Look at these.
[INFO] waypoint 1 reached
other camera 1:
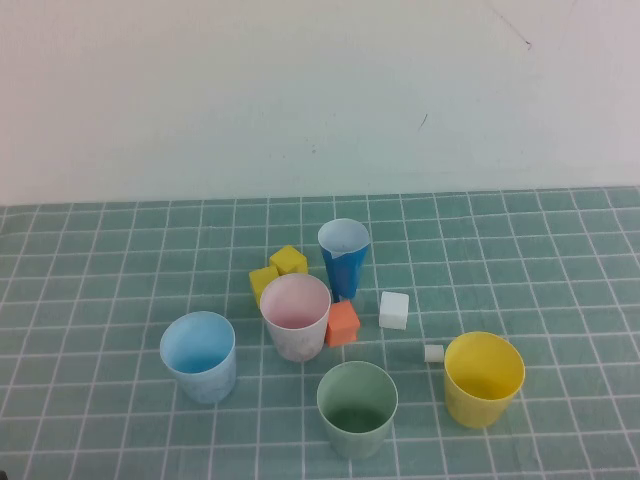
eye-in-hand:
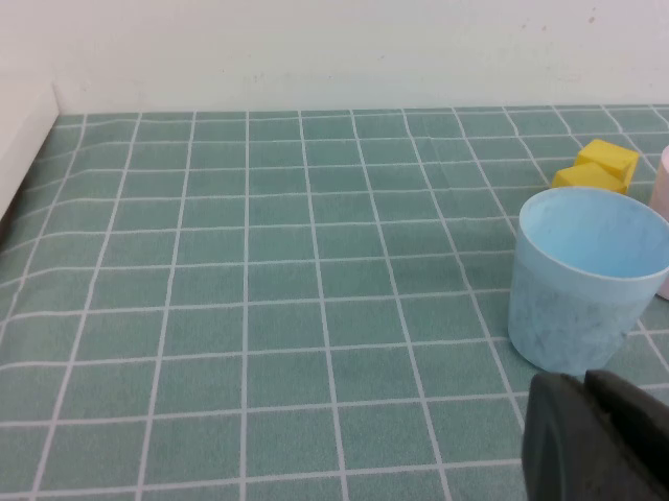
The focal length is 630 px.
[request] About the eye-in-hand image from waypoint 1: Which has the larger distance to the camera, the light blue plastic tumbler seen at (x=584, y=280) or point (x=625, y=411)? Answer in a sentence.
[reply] The light blue plastic tumbler seen at (x=584, y=280) is the farther one.
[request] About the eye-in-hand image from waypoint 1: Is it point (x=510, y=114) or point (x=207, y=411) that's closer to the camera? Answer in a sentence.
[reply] That would be point (x=207, y=411).
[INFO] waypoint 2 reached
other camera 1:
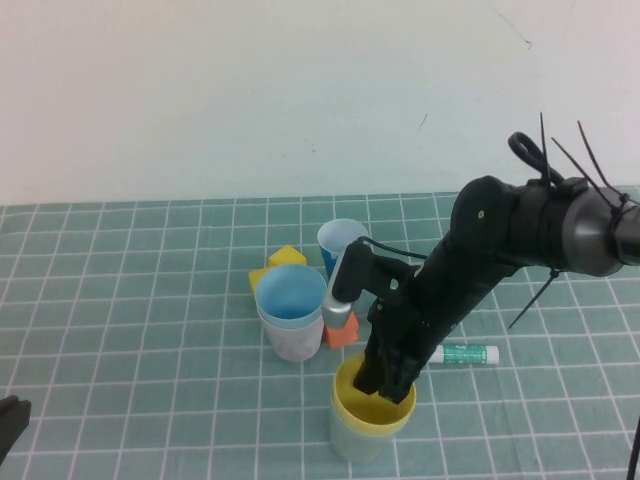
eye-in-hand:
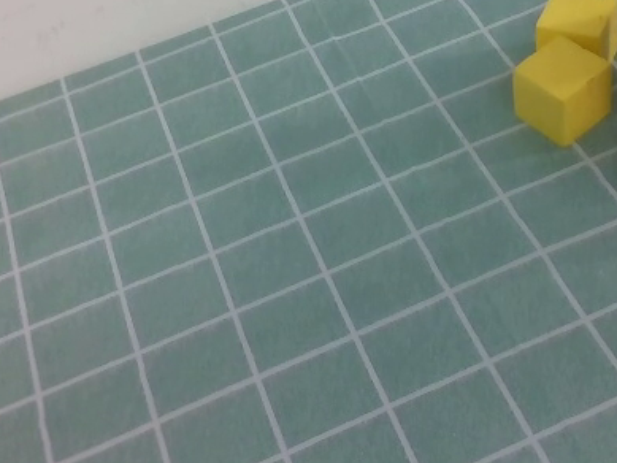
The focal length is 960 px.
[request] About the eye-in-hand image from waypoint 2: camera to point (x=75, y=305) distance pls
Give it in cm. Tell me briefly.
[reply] 49.6 cm.
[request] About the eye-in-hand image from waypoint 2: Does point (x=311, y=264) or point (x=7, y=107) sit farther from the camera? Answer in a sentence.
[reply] The farther one is point (x=7, y=107).
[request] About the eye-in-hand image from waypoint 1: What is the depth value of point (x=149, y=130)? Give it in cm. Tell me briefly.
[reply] 56.6 cm or so.
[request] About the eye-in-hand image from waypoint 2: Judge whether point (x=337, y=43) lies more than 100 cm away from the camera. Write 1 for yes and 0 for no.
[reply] 0
